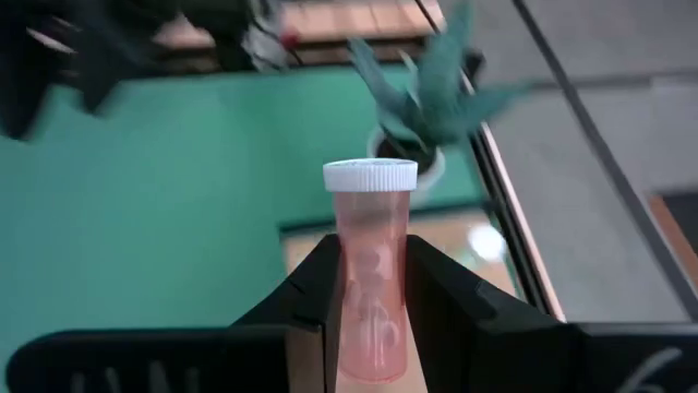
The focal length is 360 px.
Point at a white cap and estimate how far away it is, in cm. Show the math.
Location: (371, 174)
Opposite edges: (323, 176), (417, 174)
Apparent size = sqrt((417 - 323)^2 + (176 - 174)^2) = 94 px
Physical size ≈ 2.5 cm
Depth = focal length * physical size / apparent size = 360 * 2.5 / 94 = 9.6 cm
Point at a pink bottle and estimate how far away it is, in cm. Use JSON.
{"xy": [371, 295], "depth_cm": 10.0}
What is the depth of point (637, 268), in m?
1.387
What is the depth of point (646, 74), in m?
1.891
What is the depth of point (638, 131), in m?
1.711
